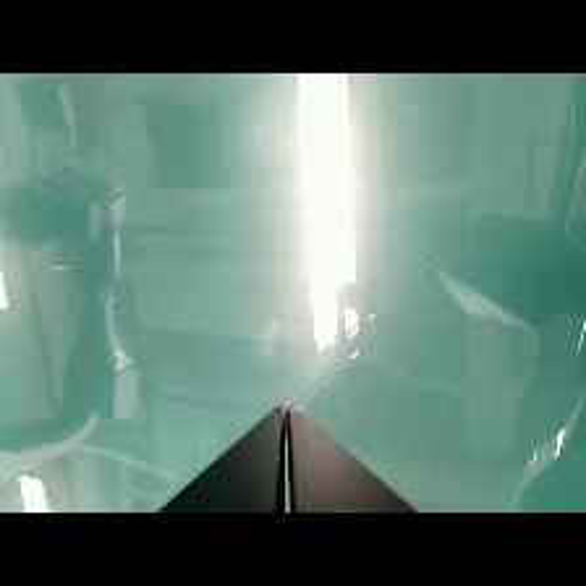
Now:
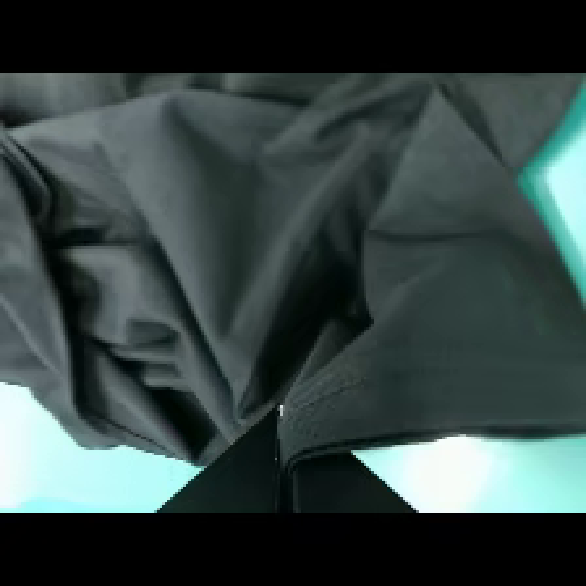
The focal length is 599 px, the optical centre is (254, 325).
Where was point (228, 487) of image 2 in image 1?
on the gripper
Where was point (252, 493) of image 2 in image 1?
on the gripper
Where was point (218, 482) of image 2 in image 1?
on the gripper
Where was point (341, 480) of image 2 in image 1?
on the gripper
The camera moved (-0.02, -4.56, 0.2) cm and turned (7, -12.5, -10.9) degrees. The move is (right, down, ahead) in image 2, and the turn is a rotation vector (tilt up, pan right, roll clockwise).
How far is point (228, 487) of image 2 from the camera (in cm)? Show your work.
In image 1: it moves with the camera, so can't triangulate
Estimated depth ≈ 11.6 cm
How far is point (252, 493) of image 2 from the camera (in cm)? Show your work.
In image 1: it moves with the camera, so can't triangulate
Estimated depth ≈ 11.5 cm
